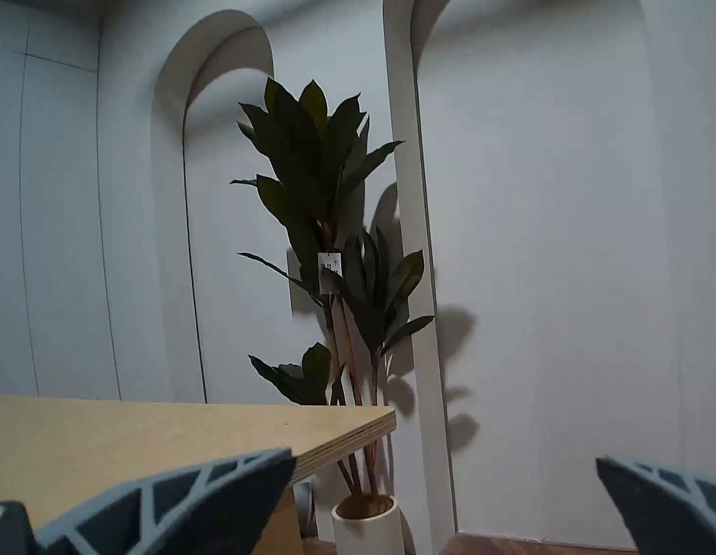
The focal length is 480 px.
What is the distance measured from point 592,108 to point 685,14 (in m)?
0.38

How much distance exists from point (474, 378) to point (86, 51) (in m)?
2.56

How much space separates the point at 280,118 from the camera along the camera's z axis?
1.39m

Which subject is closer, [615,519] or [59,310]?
[615,519]

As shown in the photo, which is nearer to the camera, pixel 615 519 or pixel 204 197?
pixel 615 519

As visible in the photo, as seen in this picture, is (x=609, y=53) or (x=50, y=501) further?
(x=609, y=53)

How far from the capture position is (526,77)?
1.50 metres

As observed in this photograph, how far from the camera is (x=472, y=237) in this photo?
160.6 centimetres

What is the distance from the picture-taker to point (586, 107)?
1.39 meters

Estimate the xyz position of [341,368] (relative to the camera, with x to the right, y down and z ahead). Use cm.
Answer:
(-6.6, 29.8, 158.5)

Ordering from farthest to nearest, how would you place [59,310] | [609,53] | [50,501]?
[59,310]
[609,53]
[50,501]

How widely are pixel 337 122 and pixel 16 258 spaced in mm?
1696

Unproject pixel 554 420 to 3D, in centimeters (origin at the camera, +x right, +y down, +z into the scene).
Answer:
(62.6, 46.3, 142.5)

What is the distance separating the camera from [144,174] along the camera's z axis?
2321 mm

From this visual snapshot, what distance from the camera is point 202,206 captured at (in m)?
2.39

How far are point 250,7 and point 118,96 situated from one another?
92.8 centimetres

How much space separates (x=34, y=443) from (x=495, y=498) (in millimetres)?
1472

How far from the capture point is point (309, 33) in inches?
69.55

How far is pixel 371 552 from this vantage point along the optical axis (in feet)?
4.54

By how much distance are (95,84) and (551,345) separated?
259.7 cm

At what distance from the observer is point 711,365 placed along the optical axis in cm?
101.9

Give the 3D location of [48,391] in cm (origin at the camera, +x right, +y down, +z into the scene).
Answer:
(-144.9, 50.3, 218.0)

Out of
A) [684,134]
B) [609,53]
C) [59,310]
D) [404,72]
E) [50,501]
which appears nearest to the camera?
[50,501]
